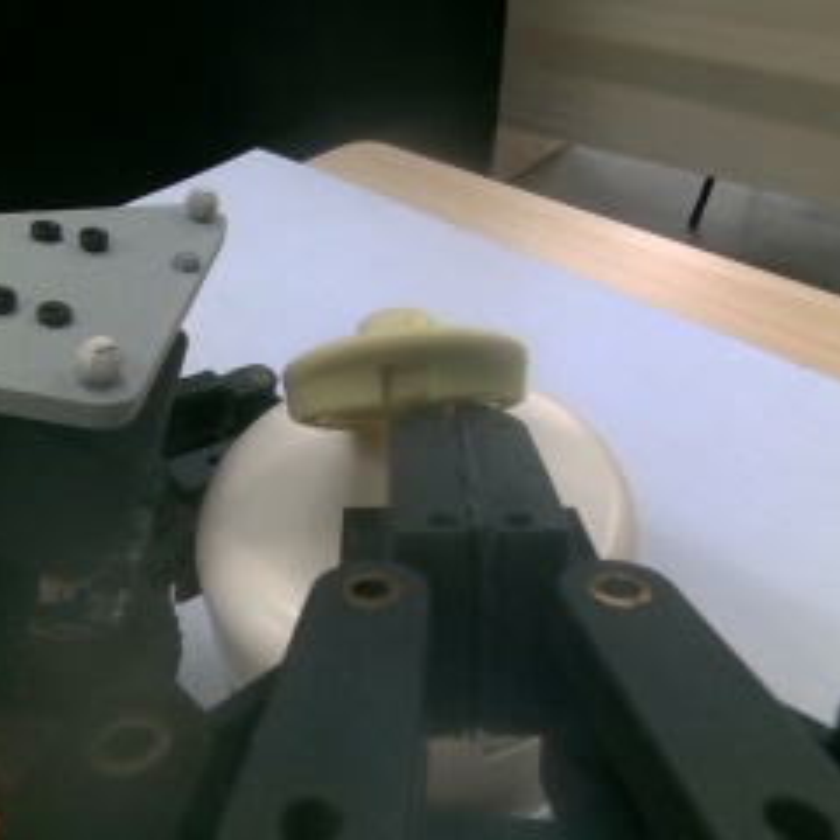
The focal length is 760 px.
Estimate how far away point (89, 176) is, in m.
0.835
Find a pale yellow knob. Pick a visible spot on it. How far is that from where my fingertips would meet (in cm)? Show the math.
Where the fingertips would meet: pixel (443, 478), depth ≈ 11.2 cm
Pale yellow knob: pixel (400, 372), depth ≈ 9.7 cm
Ahead = object depth - fingertip depth = 9.7 - 11.2 = -1.5 cm
Right of the fingertips ≈ -0.7 cm
Down from the fingertips ≈ -1.4 cm
Distance = sqrt(ahead^2 + right^2 + down^2) = sqrt((-1.5)^2 + (-0.7)^2 + (-1.4)^2) = 2.2 cm
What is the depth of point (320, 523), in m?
0.109
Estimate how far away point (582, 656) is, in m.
0.065
